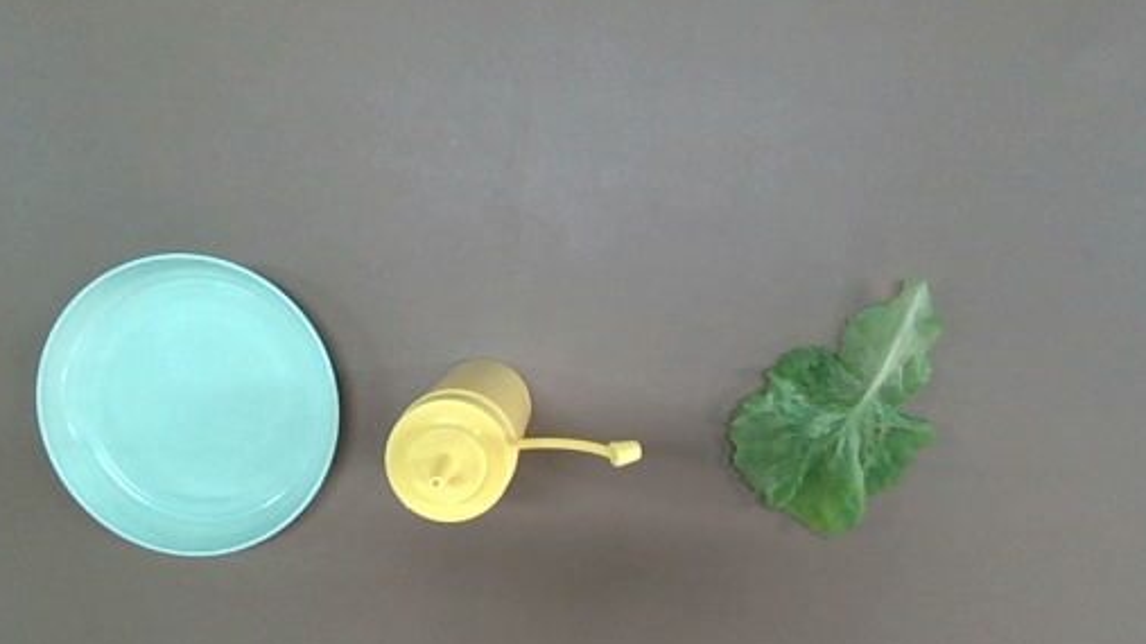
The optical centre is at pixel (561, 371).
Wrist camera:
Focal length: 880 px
quick one: x, y, z of the yellow squeeze bottle from the camera in millimetres? axes x forward, y left, z up.

(410, 51, -35)

Report the vector from the camera to the lettuce leaf as three numbers in millimetres, with axes x forward, y left, z up.

(563, -169, -42)

